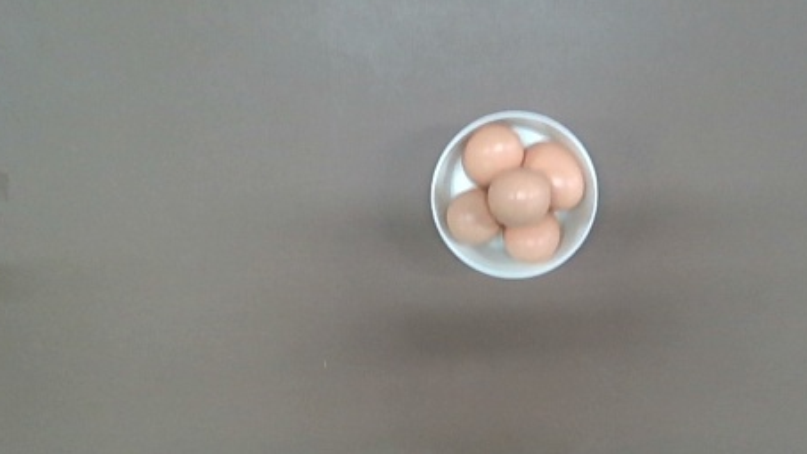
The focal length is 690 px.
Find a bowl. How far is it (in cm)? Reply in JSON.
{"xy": [535, 127], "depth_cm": 51.9}
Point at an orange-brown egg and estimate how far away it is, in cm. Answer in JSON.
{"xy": [519, 193], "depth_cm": 49.5}
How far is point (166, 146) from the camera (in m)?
0.542
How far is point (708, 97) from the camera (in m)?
0.525
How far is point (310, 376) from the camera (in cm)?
59.0
